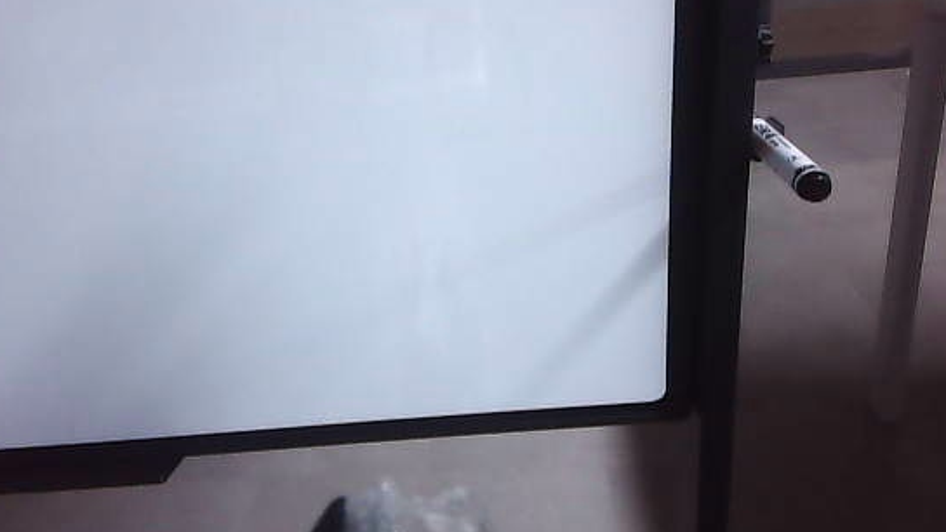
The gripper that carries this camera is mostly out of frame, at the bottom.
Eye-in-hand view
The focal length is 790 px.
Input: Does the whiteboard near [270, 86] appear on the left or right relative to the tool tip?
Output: left
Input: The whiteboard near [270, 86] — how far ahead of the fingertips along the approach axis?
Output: 327 mm
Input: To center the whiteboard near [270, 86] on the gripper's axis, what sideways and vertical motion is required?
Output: 84 mm left, 86 mm down
